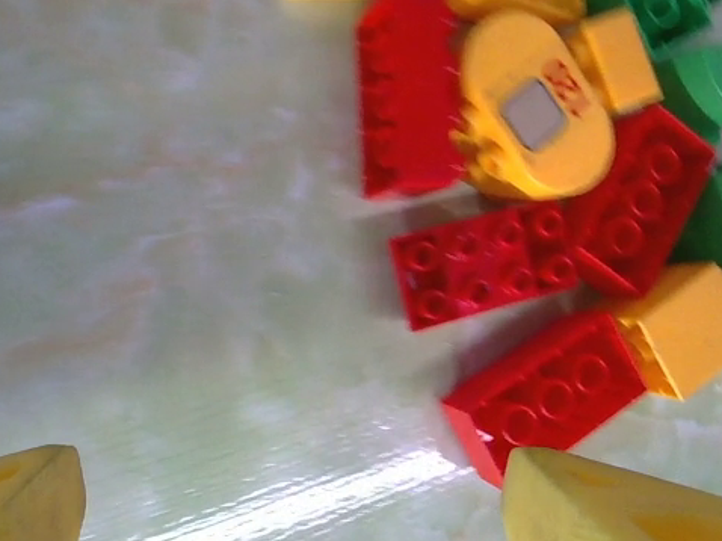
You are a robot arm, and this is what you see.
fingertips → the red lego at <568, 378> = 14.4 cm
